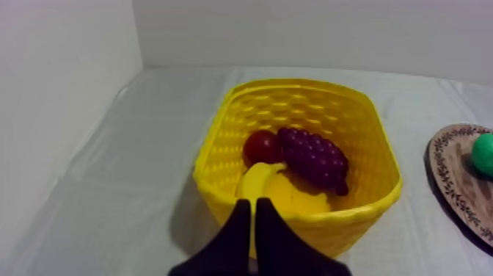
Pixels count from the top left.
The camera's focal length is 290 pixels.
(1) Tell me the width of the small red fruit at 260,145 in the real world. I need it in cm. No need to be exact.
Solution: 5 centimeters
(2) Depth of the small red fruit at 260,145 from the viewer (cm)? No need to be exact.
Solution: 38 centimeters
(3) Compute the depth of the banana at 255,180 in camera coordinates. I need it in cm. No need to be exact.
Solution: 34 centimeters
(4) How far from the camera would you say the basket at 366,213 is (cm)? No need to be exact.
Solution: 20 centimeters
